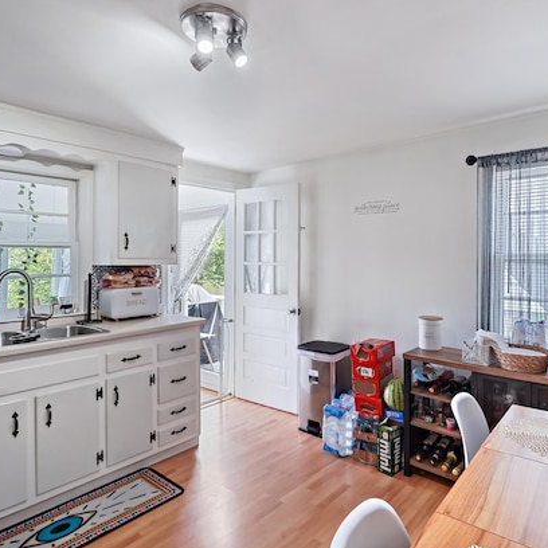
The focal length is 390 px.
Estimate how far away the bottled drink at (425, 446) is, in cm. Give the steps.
Edge pixels: (435, 433), (419, 461)
Physical size ≈ 22.0 cm
Size in pixels = √((435 - 419)² + (461 - 433)²) = 32 px
Depth = focal length · physical size / size in pixels = 390 · 22.0 / 32 = 268.1 cm
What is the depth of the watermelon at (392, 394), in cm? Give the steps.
Edge pixels: (395, 377), (395, 410)
Physical size ≈ 23.1 cm
Size in pixels = 410 - 377 = 33 px
Depth = focal length · physical size / size in pixels = 390 · 23.1 / 33 = 273.0 cm
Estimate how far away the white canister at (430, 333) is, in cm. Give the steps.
Edge pixels: (430, 315), (430, 350)
Physical size ≈ 24.0 cm
Size in pixels = 350 - 315 = 35 px
Depth = focal length · physical size / size in pixels = 390 · 24.0 / 35 = 267.4 cm
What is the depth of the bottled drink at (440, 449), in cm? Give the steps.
Edge pixels: (446, 436), (434, 465)
Physical size ≈ 21.1 cm
Size in pixels = √((446 - 434)² + (465 - 436)²) = 31 px
Depth = focal length · physical size / size in pixels = 390 · 21.1 / 31 = 265.5 cm
